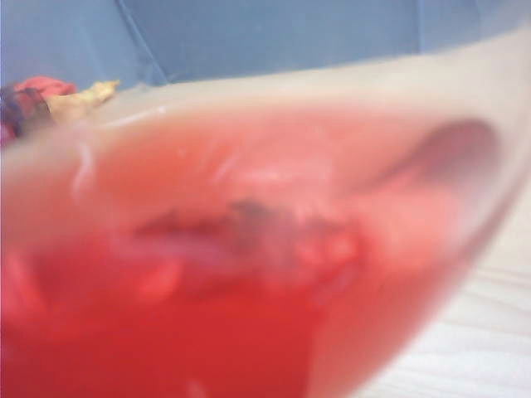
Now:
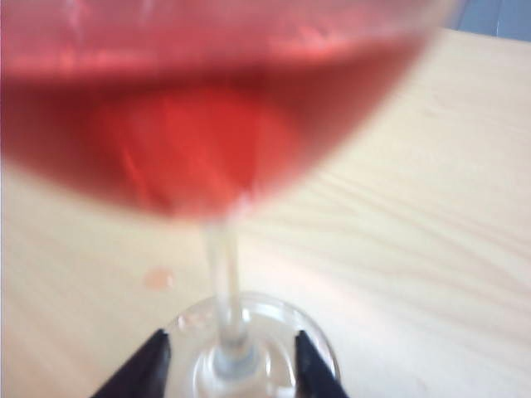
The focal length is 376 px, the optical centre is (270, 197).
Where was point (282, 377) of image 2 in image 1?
out of view
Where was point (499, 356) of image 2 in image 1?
out of view
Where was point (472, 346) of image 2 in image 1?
out of view
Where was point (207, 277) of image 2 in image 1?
out of view
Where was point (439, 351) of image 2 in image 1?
out of view
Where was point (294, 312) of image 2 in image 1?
out of view
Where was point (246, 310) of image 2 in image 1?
out of view
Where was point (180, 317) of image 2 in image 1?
out of view
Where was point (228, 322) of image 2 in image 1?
out of view
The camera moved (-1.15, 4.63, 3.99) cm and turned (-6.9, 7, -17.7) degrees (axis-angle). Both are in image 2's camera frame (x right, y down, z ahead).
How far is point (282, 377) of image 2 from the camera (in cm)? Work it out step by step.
Match in image 1: out of view, so can't triangulate
Depth ≈ 13.9 cm
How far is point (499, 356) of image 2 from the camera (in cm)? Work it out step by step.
Match in image 1: out of view, so can't triangulate
Depth ≈ 14.4 cm
